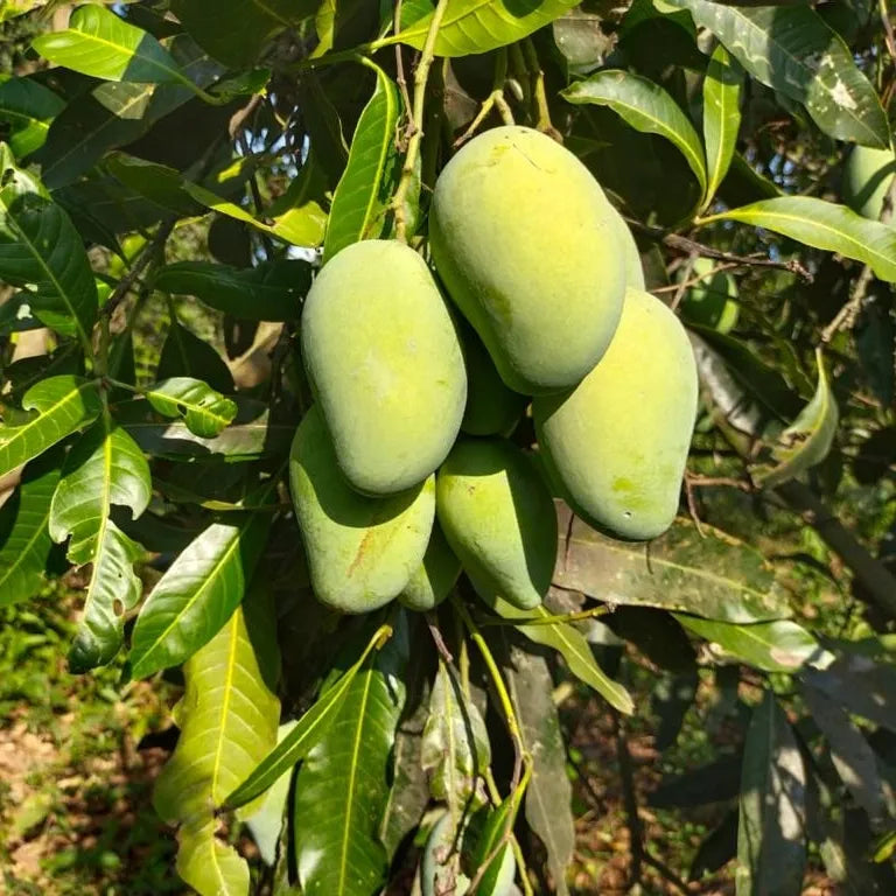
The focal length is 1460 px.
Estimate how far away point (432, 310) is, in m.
0.667
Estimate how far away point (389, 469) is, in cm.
65.8
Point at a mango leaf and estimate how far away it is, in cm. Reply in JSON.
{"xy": [99, 536], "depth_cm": 72.1}
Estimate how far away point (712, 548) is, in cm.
90.7
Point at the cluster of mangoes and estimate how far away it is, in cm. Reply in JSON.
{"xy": [476, 383], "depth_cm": 71.6}
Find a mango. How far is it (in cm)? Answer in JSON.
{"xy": [530, 257], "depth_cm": 64.4}
